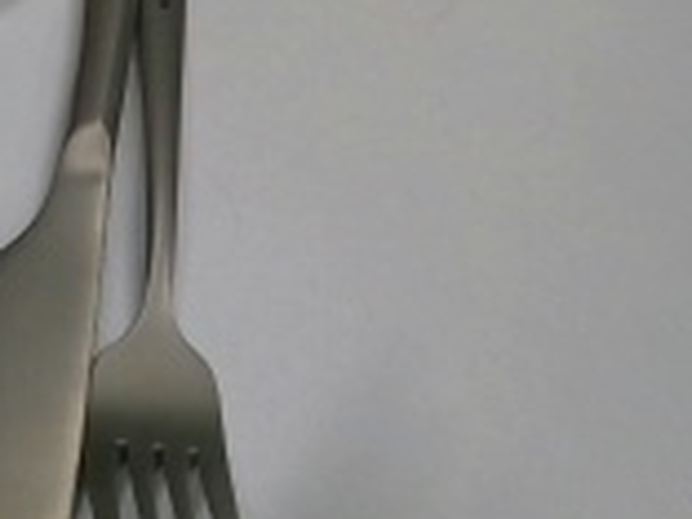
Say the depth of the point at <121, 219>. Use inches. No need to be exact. About 8 in
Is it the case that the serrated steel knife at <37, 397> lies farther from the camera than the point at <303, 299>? No
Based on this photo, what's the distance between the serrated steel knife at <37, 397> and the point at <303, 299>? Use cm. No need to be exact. About 6 cm
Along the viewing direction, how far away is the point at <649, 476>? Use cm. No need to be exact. About 19 cm
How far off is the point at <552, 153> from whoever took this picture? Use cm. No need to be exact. About 25 cm
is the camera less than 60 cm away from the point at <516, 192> Yes
